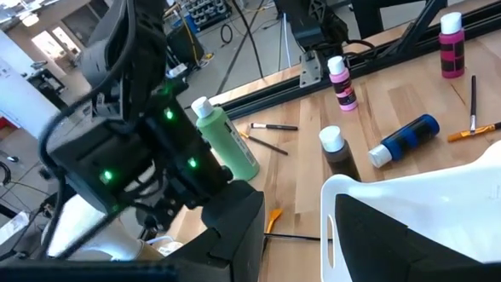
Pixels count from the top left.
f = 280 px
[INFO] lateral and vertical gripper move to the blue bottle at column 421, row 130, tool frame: 19cm to the right; 4cm down
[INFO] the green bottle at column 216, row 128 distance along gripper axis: 32cm
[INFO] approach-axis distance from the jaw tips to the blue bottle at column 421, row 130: 27cm
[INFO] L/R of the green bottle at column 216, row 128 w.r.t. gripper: Left
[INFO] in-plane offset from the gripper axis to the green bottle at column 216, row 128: 10cm to the left; 5cm down
